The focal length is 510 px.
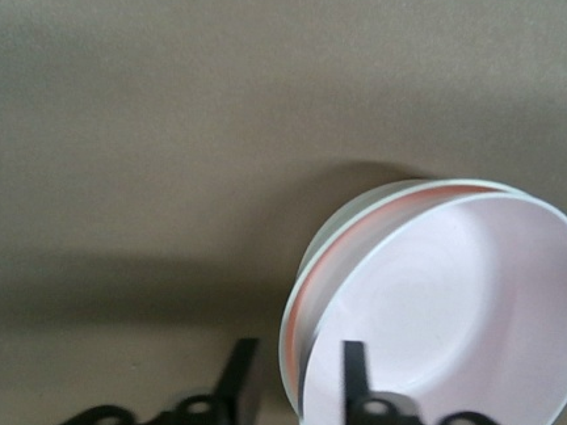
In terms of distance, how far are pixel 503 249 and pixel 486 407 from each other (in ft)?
0.219

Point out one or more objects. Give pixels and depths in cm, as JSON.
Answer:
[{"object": "white bowl", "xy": [343, 222], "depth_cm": 18.4}]

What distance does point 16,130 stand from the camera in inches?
7.34

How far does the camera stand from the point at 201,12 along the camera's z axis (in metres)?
0.180

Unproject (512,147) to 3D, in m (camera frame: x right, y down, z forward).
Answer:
(0.096, -0.027, 0.204)

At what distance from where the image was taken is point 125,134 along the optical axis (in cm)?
19.0

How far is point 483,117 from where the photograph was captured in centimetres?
19.9

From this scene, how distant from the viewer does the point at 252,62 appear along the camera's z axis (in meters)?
0.186

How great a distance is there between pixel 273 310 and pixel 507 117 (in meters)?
0.125

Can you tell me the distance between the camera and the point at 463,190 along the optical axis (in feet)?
0.572

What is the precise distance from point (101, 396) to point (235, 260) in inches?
3.16

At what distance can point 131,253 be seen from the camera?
20.3 centimetres

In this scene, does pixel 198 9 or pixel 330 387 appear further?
pixel 330 387

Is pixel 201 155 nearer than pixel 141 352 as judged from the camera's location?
Yes

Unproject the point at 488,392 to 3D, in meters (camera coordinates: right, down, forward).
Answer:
(0.087, 0.076, 0.208)

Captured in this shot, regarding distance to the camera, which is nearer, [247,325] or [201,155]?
[201,155]

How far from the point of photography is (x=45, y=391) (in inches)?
8.48

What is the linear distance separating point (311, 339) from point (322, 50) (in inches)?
4.07
